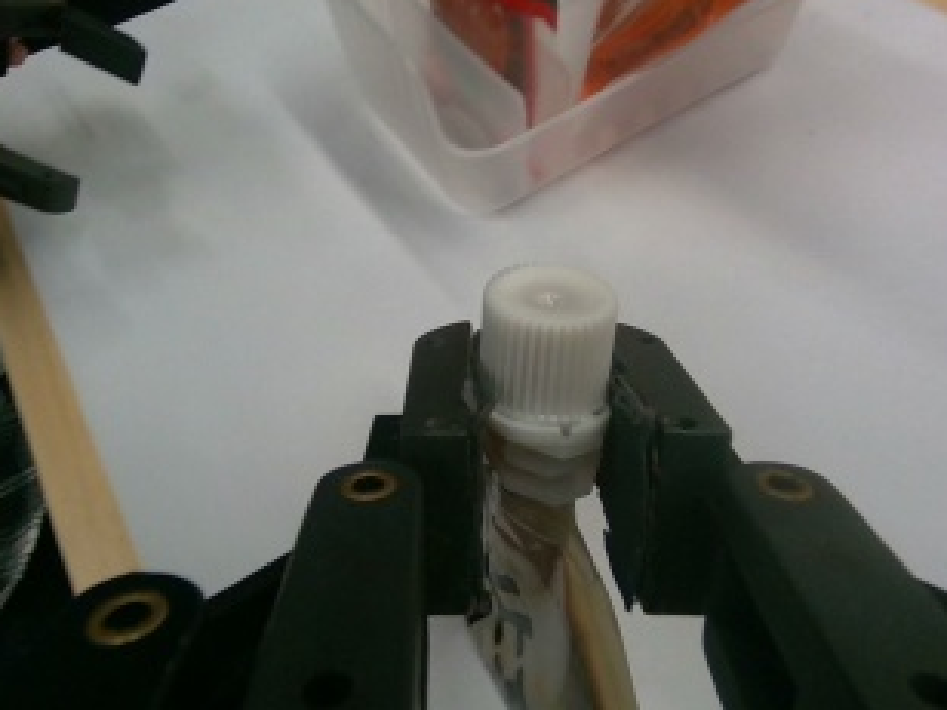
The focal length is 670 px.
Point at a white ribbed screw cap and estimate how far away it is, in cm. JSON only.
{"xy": [551, 302], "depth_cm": 8.9}
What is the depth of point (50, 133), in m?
0.399
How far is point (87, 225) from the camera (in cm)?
35.8
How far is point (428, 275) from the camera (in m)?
0.319
